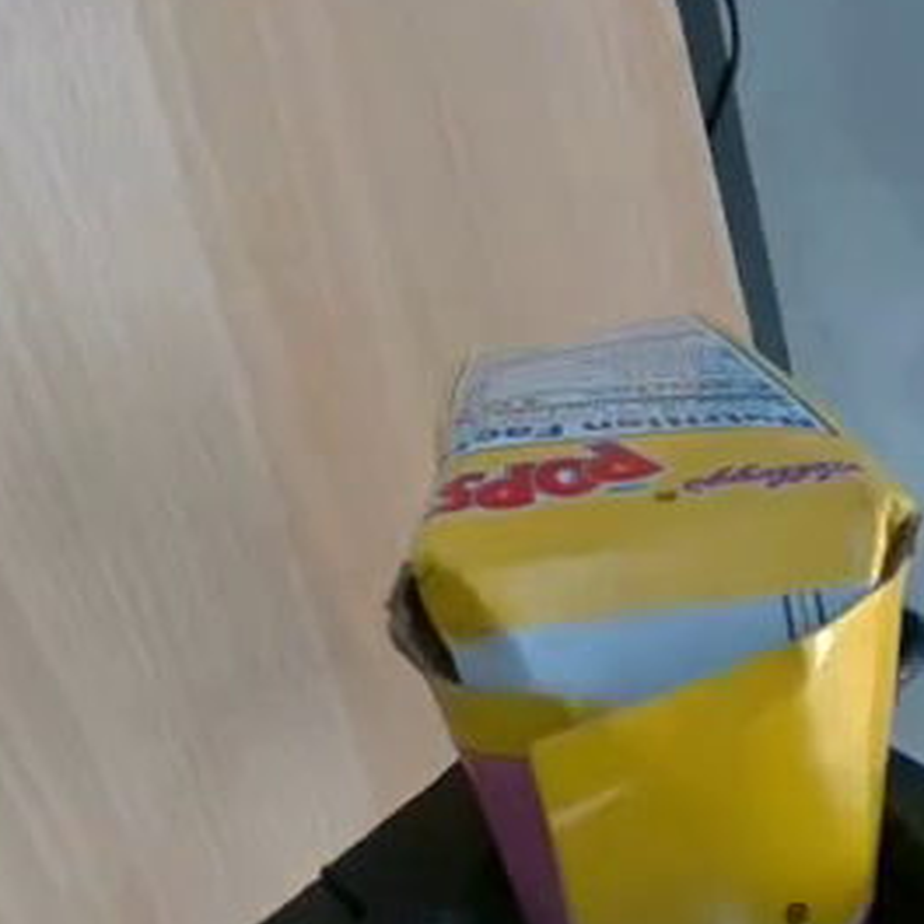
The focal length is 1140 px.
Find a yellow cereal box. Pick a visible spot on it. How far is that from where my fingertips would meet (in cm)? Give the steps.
Where the fingertips would meet: pixel (696, 777), depth ≈ 10.9 cm
Yellow cereal box: pixel (649, 708), depth ≈ 7.2 cm
Forward = object depth - fingertip depth = 7.2 - 10.9 = -3.7 cm
Right of the fingertips ≈ -0.7 cm
Down from the fingertips ≈ -1.1 cm
Total distance = √(forward² + right² + down²) = √((-3.7)² + (-0.7)² + (-1.1)²) = 3.9 cm
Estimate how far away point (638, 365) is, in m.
0.108
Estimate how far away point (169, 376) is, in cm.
22.3
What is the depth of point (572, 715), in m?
0.072
